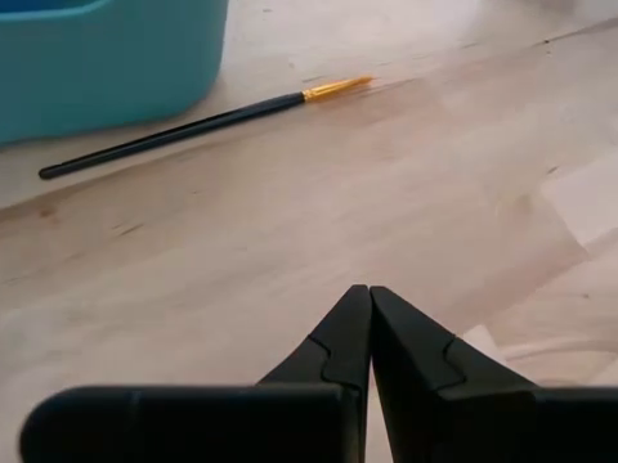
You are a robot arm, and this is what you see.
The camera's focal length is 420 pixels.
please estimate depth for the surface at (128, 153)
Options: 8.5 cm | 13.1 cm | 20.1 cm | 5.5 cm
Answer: 20.1 cm
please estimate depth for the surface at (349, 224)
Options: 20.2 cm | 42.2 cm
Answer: 20.2 cm
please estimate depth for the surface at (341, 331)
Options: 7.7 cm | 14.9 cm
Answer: 7.7 cm
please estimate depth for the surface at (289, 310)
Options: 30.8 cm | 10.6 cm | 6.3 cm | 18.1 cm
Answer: 18.1 cm
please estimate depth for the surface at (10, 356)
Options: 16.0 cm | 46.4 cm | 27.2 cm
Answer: 16.0 cm
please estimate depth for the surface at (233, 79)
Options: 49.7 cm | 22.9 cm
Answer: 22.9 cm
